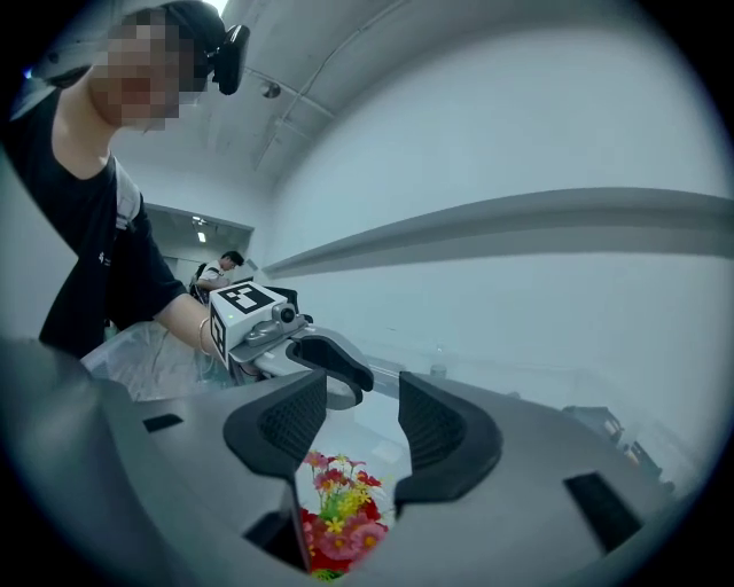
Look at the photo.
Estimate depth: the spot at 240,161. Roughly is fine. about 211 cm
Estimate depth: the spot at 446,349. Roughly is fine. about 67 cm
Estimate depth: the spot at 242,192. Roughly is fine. about 223 cm
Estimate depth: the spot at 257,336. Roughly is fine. about 16 cm
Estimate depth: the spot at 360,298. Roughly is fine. about 108 cm
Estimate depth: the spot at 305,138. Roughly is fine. about 163 cm
